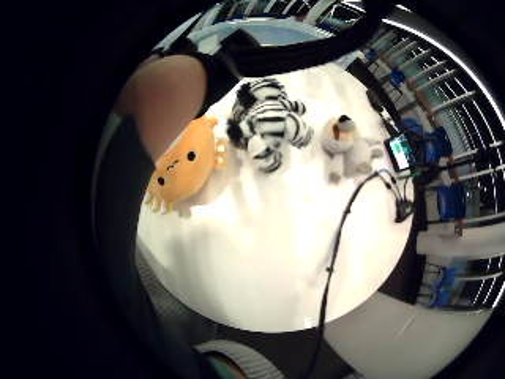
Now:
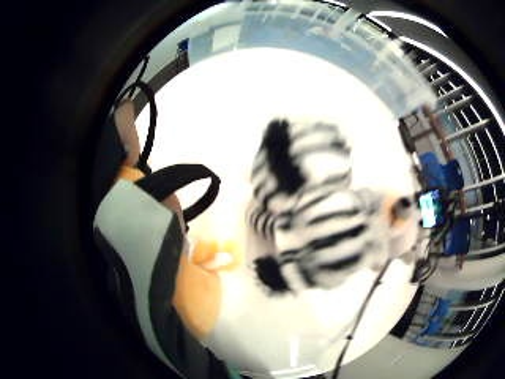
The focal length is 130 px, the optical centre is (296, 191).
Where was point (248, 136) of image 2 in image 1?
[227, 106]
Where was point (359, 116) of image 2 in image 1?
[315, 83]
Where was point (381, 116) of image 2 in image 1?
[342, 82]
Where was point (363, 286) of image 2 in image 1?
[329, 204]
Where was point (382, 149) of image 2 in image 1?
[338, 104]
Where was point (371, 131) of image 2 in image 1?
[327, 93]
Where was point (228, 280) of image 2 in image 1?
[213, 187]
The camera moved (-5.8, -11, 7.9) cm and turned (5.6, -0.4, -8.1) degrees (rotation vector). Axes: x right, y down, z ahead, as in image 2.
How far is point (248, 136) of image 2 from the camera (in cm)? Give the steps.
Same point in image 1: (227, 106)
Lens distortion: too large to triangulate
Depth by eye ≈ 16.3 cm
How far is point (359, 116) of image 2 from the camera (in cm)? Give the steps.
Same point in image 1: (315, 83)
Lens distortion: too large to triangulate
Depth by eye ≈ 29.0 cm
